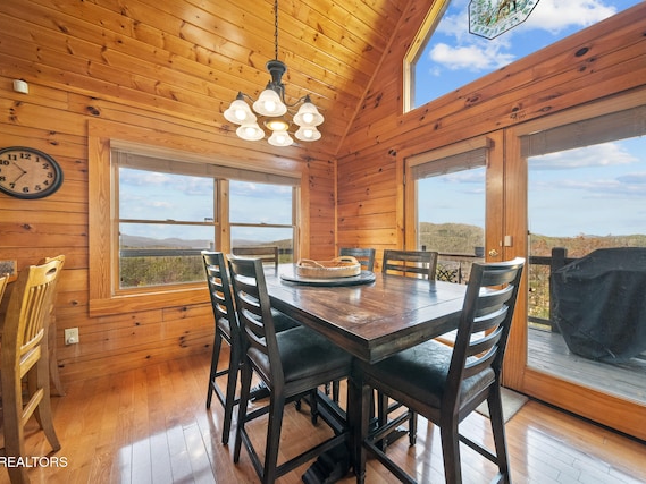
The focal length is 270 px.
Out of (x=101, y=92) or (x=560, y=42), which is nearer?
(x=560, y=42)

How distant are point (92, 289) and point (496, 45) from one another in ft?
12.7

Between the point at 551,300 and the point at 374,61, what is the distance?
2887mm

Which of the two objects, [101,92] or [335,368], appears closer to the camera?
[335,368]

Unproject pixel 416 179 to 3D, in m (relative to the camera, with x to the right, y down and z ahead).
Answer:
(0.96, -0.64, 2.79)

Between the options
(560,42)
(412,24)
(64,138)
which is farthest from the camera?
(412,24)

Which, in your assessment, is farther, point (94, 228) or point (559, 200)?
point (94, 228)

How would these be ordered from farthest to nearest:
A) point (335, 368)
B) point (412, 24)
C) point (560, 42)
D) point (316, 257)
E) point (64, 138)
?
1. point (316, 257)
2. point (412, 24)
3. point (64, 138)
4. point (560, 42)
5. point (335, 368)

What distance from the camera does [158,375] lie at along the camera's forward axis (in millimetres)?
2353

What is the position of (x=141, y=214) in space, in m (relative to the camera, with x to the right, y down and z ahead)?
(-1.70, -0.26, 2.60)

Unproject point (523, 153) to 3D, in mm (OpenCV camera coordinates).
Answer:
(1473, -647, 1963)

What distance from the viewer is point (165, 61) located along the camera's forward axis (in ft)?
7.67

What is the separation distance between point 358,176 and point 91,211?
8.82 ft

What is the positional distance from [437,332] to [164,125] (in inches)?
113

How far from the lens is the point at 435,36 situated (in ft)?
8.78

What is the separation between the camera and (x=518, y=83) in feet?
6.54

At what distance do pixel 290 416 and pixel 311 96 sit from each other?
3034 mm

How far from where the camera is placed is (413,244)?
9.22ft

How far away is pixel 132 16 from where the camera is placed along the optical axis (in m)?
2.06

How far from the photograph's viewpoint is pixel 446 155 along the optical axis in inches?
97.1

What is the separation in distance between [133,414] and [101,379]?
29.5 inches

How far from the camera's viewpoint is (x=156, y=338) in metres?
2.56

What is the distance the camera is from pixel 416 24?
2.69 meters
